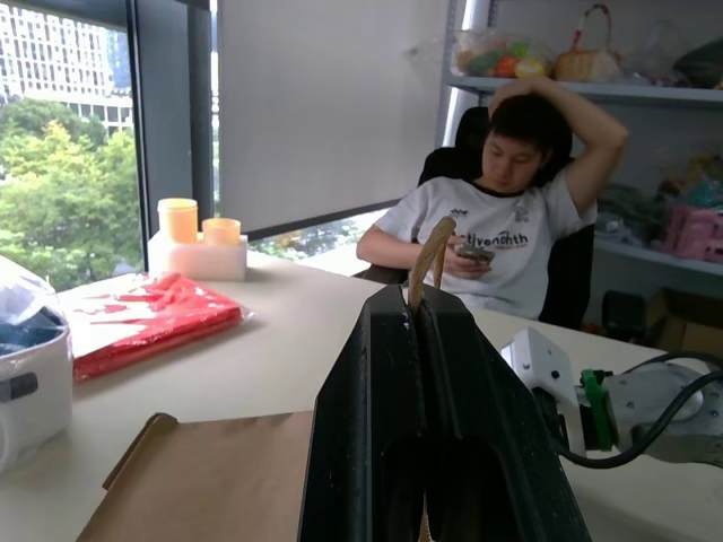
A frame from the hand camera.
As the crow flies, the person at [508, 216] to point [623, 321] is 13.2 inches.
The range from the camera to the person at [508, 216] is 41.4 inches.
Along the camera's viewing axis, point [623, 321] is 35.6 inches out.
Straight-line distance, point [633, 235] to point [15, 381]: 57.8 inches.
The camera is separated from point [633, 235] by 51.7 inches.
